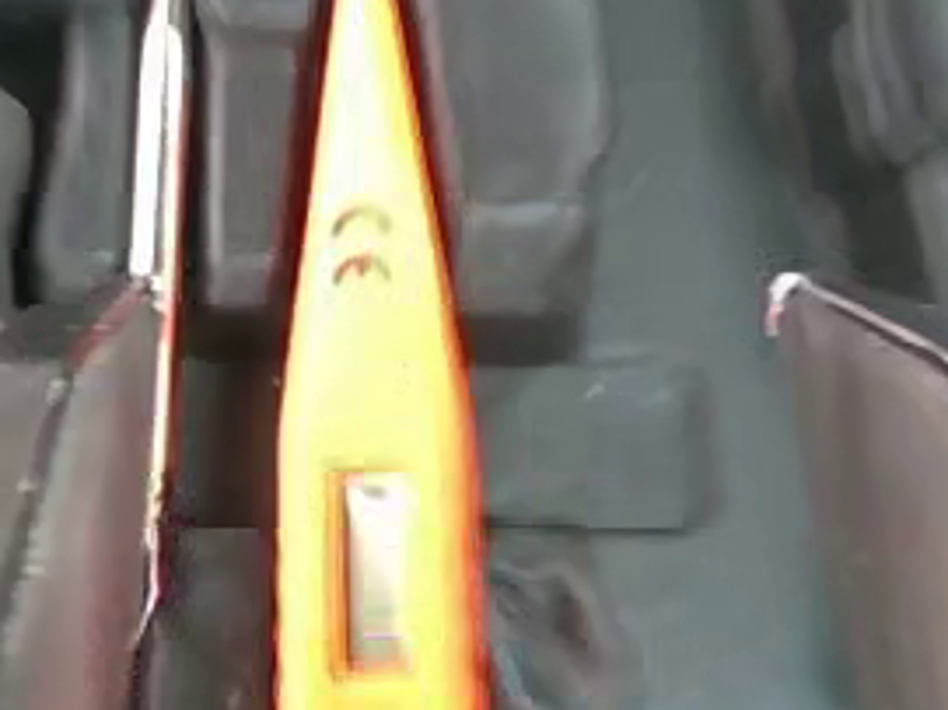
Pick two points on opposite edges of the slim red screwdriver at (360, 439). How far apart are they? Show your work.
Physical size ≈ 1.9 cm
Edges: (282, 440), (475, 438)
Size in pixels = sqrt((475 - 282)^2 + (440 - 438)^2) = 193 px
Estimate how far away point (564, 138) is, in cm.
14.1
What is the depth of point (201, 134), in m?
0.139
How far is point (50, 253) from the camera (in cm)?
13.2
